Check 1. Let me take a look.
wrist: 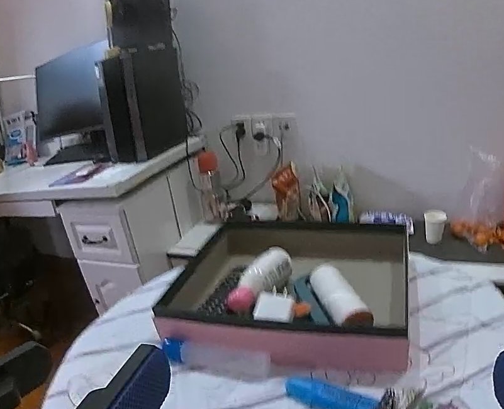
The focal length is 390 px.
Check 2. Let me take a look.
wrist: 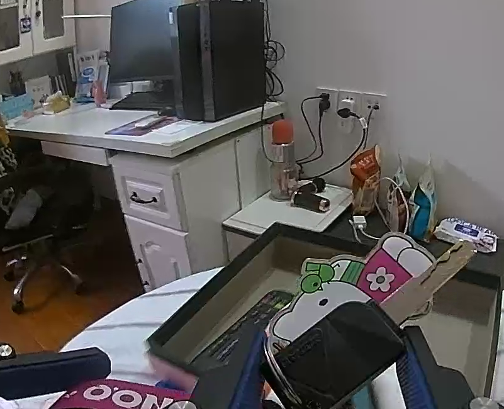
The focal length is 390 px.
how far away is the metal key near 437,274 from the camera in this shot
4.5 in.

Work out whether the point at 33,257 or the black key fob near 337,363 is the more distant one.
The point at 33,257 sits farther back.

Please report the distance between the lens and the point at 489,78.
Somewhere near 35.4 in.

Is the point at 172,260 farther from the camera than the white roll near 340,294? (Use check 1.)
yes

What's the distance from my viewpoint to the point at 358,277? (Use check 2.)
Somewhere near 5.0 in.

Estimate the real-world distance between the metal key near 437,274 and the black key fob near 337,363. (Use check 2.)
They're about 1.8 in apart.

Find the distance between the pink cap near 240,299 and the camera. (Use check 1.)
That's 17.6 in.

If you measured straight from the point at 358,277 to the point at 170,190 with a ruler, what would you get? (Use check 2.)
Somewhere around 37.6 in.

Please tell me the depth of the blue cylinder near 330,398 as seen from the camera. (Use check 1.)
Depth: 12.5 in.

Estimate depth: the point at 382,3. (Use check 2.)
39.8 in.

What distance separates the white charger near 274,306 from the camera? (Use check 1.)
Somewhere near 15.9 in.

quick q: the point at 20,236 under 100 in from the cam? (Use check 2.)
yes

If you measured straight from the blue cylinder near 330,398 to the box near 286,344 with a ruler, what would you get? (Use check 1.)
Straight line: 2.9 in.

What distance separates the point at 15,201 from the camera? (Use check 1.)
The point at 15,201 sits about 50.4 in away.

